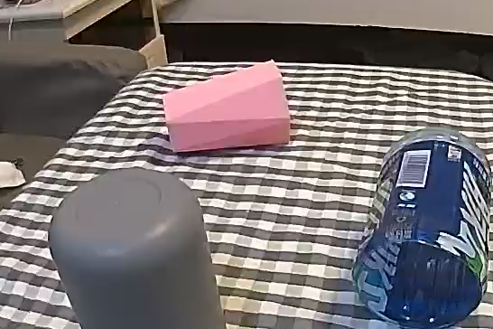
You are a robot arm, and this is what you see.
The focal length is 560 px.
### Tell me whether the blue bottle pack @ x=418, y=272 has to head closer to the camera or farther from the camera to reach the pink block @ x=237, y=109.
A) farther
B) closer
A

### In the photo, is the pink block @ x=237, y=109 further right or further left than the blue bottle pack?
A) left
B) right
A

### The pink block @ x=237, y=109 narrower than 40 mm?
A) No
B) Yes
A

### To be placed on the blue bottle pack, does the pink block @ x=237, y=109 have to go down or up in the frame?
A) down
B) up
A

